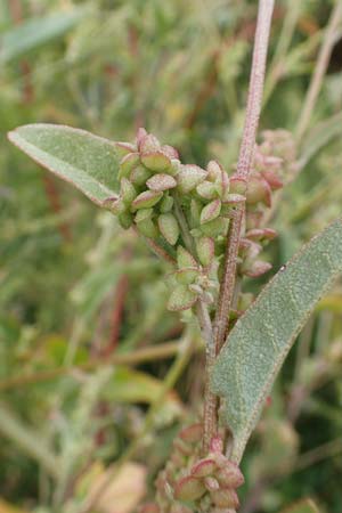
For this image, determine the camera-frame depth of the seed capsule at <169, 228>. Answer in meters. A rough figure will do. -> 0.15m
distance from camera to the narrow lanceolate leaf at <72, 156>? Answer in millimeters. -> 171mm
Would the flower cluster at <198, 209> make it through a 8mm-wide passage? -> no
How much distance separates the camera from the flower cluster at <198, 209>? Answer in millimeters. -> 155mm
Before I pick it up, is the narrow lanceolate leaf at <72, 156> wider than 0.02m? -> no
